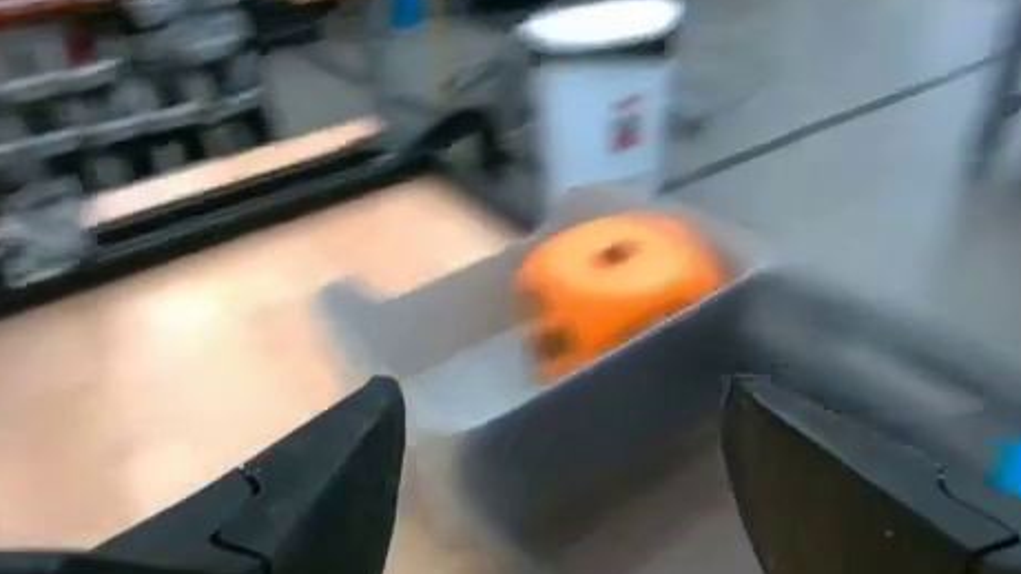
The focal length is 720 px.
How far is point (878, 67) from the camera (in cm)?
320.0
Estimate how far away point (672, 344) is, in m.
0.317
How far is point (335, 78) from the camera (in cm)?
356.0
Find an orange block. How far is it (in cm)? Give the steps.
Position in the image: (623, 269)
Opposite edges: (526, 324), (692, 231)
Apparent span = sqrt((692 - 526)**2 + (324 - 231)**2) = 190 px
Real span ~ 9.8 cm
Distance = focal length * real span / apparent span = 720 * 9.8 / 190 = 37.1 cm
